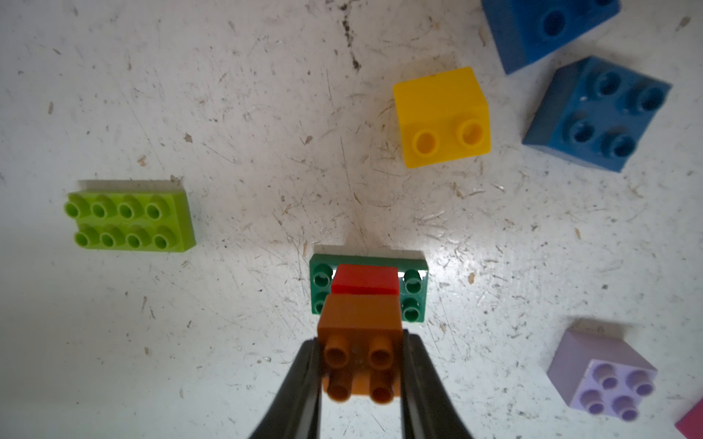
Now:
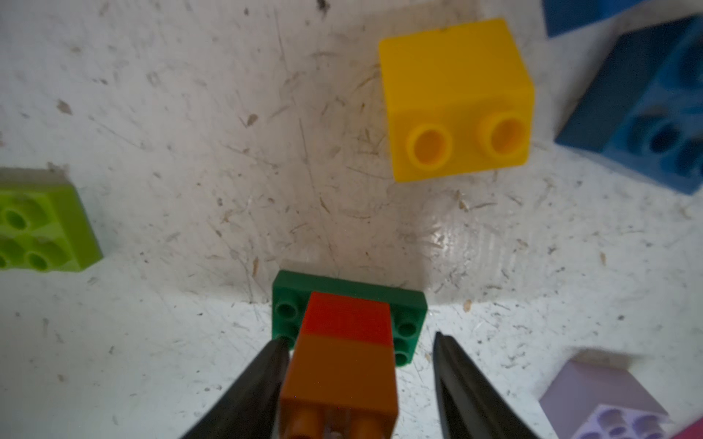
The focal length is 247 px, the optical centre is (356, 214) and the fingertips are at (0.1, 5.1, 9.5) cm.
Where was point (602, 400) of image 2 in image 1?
[595, 357]
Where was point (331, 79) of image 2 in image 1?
[362, 110]
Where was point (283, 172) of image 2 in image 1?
[328, 174]
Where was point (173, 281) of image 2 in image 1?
[243, 262]
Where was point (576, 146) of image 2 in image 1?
[535, 144]
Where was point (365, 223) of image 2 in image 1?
[387, 211]
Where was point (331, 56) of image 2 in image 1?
[362, 96]
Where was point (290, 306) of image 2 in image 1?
[324, 276]
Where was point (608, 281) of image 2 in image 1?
[586, 253]
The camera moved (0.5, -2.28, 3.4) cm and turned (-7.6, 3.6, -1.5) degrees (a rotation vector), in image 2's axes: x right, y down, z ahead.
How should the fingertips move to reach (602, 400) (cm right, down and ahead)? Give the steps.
Match in image 1: (595, 357)
Lens distortion: small
With the camera's turn undone = (595, 357) rotated by (7.6, -3.6, 1.5) degrees = (550, 315)
Disparity in y = 315 - 400 = -85 px
Pixels from centre = 315 - 214 = 101 px
Depth = (focal length · move down - pixels from centre · move ahead) / disparity = (247 · (-2.28) - 101 · 3.4) / (-85) = (-563.16 - 343.4) / (-85) = -906.56 / (-85) = 10.7 cm
Right of the camera ≈ 10.7 cm
Down from the camera ≈ 7.6 cm
Offset = (right, down, depth) - fingertips = (10.7, 7.6, 10.7) - (0.1, 5.1, 9.5) = (10.6, 2.5, 1.2) cm
Would the fingertips close on that exact spot? no
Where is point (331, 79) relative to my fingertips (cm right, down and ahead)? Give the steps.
Match in image 1: (362, 110)
Lens distortion: small
With the camera's turn undone = (362, 110) rotated by (7.6, -3.6, 1.5) degrees = (350, 69)
Disparity in x = 350 - 331 = 19 px
Pixels from centre = 350 - 356 = -6 px
Depth = (focal length · move right - pixels from centre · move ahead) / disparity = (247 · 0.5 - (-6) · 3.4) / 19 = (123.5 - (-20.4)) / 19 = 143.9 / 19 = 7.6 cm
Right of the camera ≈ -0.8 cm
Down from the camera ≈ -3.9 cm
Offset = (right, down, depth) - fingertips = (-0.8, -3.9, 7.6) - (0.1, 5.1, 9.5) = (-0.9, -9.0, -1.9) cm
Would the fingertips close on that exact spot? no
